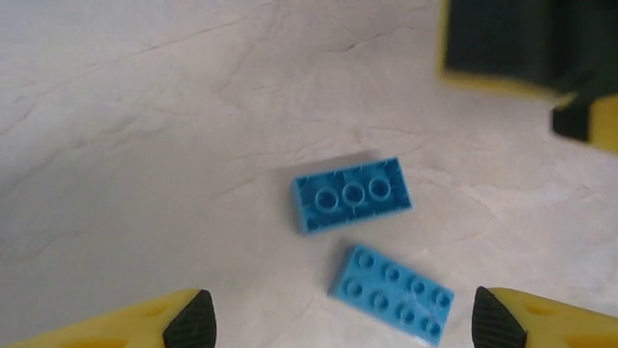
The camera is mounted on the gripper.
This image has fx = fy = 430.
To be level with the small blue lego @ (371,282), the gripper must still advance 11 cm.
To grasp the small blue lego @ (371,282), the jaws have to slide right.
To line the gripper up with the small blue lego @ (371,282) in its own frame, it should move 2 cm right and 9 cm down.
